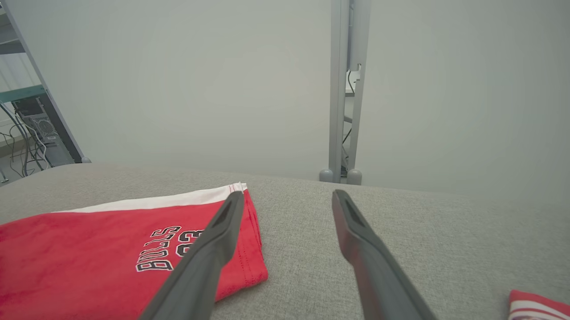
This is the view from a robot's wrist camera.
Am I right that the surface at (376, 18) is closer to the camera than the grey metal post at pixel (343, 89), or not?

yes

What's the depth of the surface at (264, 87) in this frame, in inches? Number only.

22.2

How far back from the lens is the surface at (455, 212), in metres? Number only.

0.249

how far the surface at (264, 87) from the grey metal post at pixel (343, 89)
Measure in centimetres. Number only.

19.8

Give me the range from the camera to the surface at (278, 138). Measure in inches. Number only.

24.5

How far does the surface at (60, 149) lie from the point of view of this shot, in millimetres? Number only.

1207

